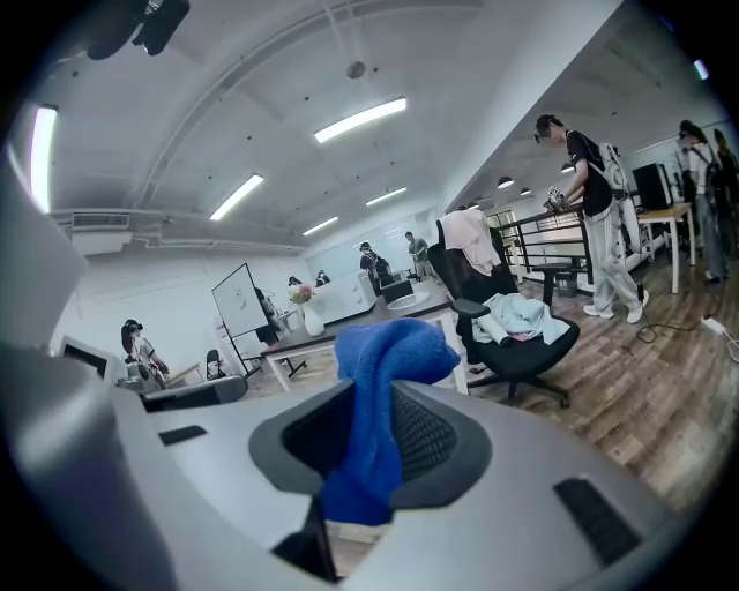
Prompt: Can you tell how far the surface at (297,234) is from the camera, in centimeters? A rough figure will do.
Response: About 603 cm

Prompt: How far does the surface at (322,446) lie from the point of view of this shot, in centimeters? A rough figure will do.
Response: About 7 cm

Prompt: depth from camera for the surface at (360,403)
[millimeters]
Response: About 102 mm

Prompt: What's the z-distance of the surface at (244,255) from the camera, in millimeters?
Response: About 4093 mm

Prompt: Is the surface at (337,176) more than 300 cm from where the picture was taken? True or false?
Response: True

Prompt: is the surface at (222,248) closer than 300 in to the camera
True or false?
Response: True

